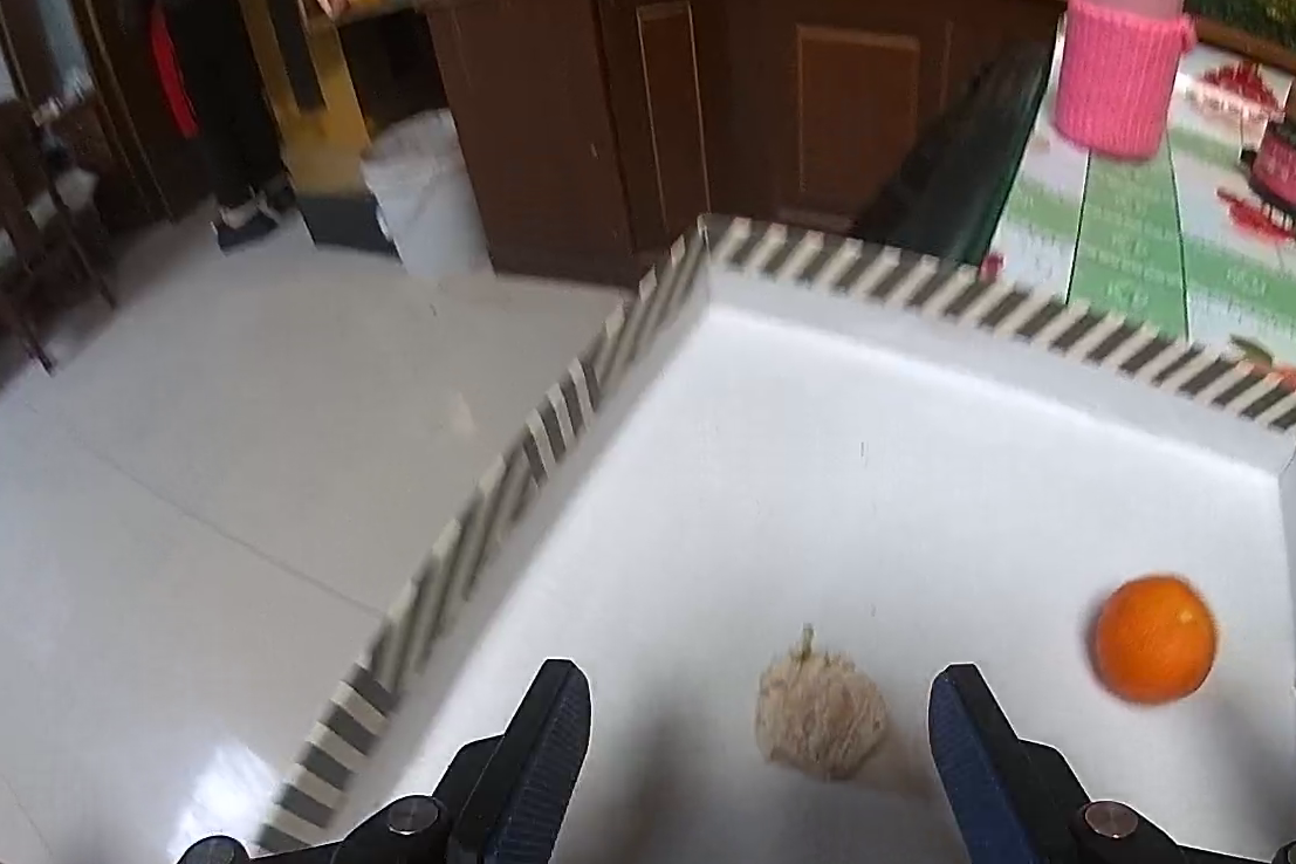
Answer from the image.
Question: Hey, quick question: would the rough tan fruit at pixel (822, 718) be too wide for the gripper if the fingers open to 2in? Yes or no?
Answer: no

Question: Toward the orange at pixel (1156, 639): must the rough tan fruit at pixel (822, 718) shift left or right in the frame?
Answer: right

